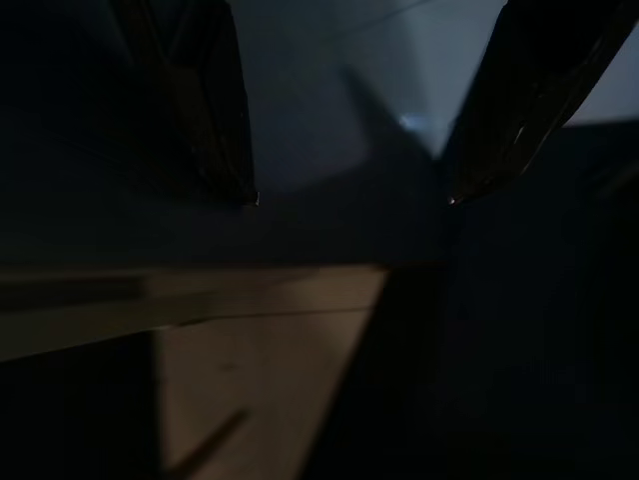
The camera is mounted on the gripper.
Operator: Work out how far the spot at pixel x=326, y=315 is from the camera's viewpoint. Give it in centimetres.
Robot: approx. 82.0 cm
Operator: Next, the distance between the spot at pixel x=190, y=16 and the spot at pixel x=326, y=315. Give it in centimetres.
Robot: approx. 77.6 cm
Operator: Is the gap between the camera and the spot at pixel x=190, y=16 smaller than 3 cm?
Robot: no
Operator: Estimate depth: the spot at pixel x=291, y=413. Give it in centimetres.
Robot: approx. 85.1 cm
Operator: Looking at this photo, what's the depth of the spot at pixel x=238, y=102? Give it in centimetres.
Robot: approx. 8.6 cm
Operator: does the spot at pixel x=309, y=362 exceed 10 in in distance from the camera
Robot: yes
